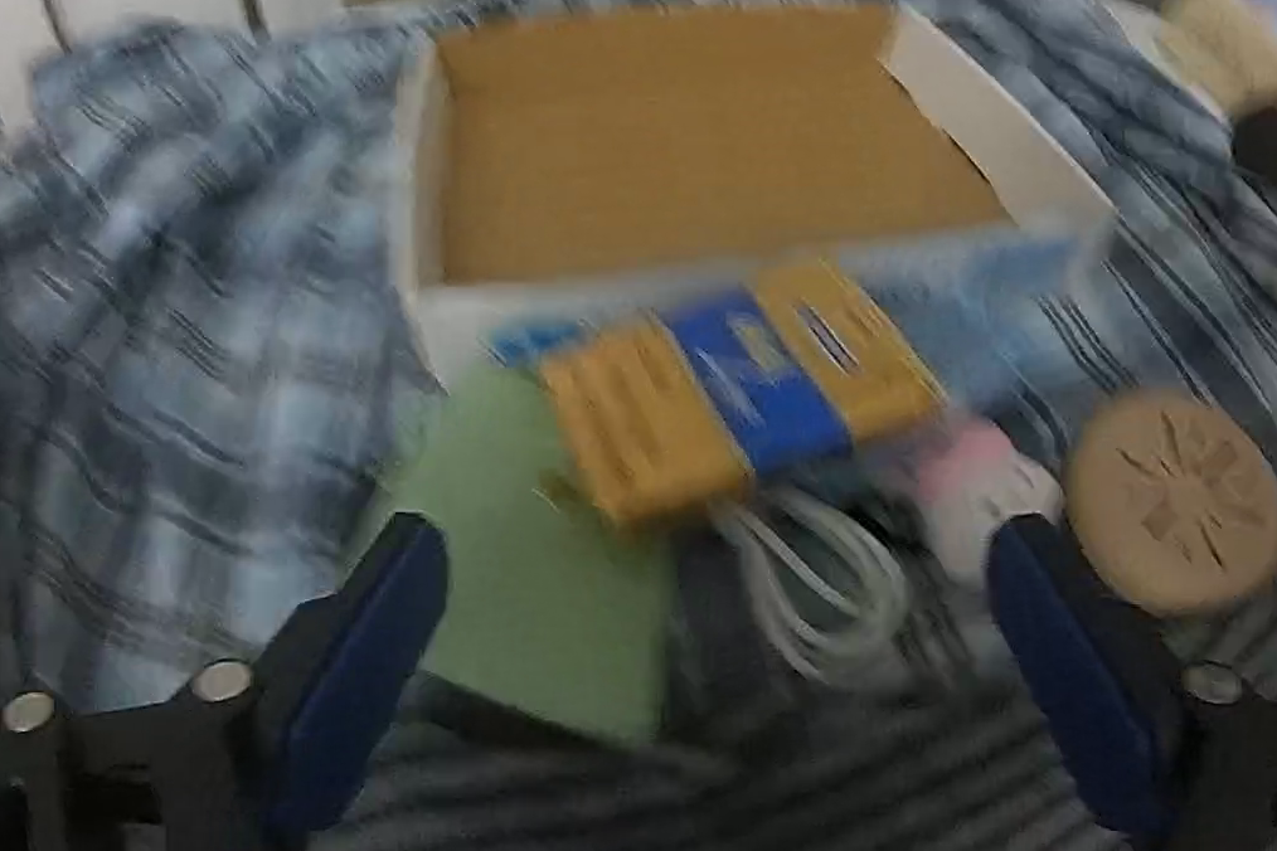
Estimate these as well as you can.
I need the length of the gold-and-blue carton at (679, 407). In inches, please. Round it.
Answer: roughly 3 inches
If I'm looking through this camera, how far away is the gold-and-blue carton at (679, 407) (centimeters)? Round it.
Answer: roughly 18 centimeters
